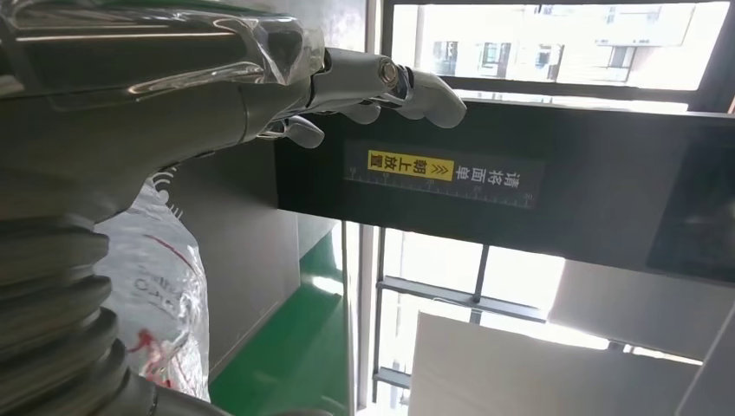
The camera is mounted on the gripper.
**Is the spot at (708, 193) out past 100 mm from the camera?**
yes

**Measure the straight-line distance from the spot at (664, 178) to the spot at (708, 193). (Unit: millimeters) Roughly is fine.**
34 mm

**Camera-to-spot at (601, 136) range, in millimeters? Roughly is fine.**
306 mm

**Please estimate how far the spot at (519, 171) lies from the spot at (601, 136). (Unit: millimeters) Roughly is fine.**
69 mm

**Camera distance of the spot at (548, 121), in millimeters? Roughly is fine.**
317 mm

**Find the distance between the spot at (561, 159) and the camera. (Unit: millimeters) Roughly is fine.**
321 mm

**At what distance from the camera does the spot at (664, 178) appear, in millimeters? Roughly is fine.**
300 mm

